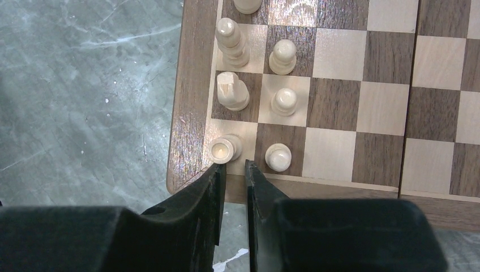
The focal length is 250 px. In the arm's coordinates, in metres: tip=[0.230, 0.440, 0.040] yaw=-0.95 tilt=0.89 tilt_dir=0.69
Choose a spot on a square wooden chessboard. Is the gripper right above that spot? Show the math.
Square wooden chessboard: at (378, 133)
Spot straight below the gripper: (235, 164)
Error right in the picture: about 0.086 m
Error up in the picture: about 0.019 m
Picture right, in the arm's axes = (cos(yaw), sin(yaw)) = (cos(-0.95), sin(-0.95)) = (0.582, -0.813)
Picture up, in the arm's axes = (-sin(yaw), cos(yaw)) = (0.813, 0.582)
Move = error right * picture right + error up * picture up = 0.086 * (0.582, -0.813) + 0.019 * (0.813, 0.582) = (0.065, -0.059) m
Goal = tip + move = (0.230, 0.440) + (0.065, -0.059) = (0.295, 0.381) m
Distance to move = sqrt(0.065^2 + (-0.059)^2) = 0.088 m
Lined up (within 0.02 m)? 0.088 >= 0.02, so no
